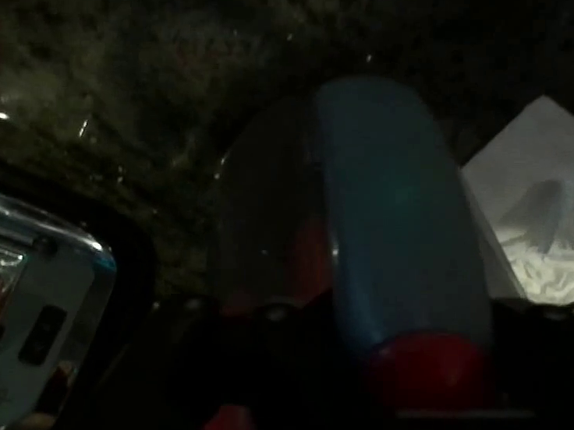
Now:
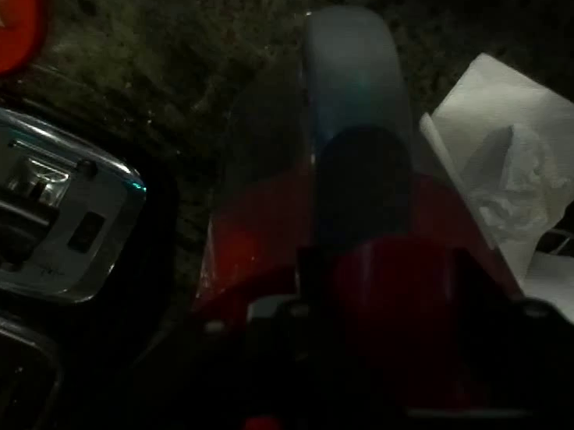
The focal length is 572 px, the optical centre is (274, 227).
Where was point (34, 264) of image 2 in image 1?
out of view
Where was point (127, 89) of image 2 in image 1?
[92, 144]
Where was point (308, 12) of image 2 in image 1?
[308, 58]
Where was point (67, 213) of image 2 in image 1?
[18, 314]
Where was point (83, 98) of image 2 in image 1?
[41, 154]
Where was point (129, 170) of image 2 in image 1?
[97, 246]
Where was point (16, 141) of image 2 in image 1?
out of view
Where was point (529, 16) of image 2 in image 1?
[569, 62]
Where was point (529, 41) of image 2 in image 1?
[566, 90]
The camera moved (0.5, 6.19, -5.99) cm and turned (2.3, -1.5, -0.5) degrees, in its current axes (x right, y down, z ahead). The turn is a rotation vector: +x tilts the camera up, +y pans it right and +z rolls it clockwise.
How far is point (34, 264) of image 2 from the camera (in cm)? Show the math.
Same point in image 1: out of view, so can't triangulate
Depth by eye ≈ 31.8 cm
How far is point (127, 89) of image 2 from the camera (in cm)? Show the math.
Same point in image 1: (92, 144)
Lens distortion: small
Without the rotation = (92, 144) rotated by (-2.3, 1.5, 0.5) degrees = (110, 166)
Shift in y = 166 - 89 = 77 px
Pixels from centre = 166 - 227 = -61 px
Depth = (focal length * move down - pixels from centre * move ahead) / shift = (572 * 6.19 - (-61) * (-5.99)) / 77 = (3540.68 - 365.39) / 77 = 3175.29 / 77 = 41.2 cm
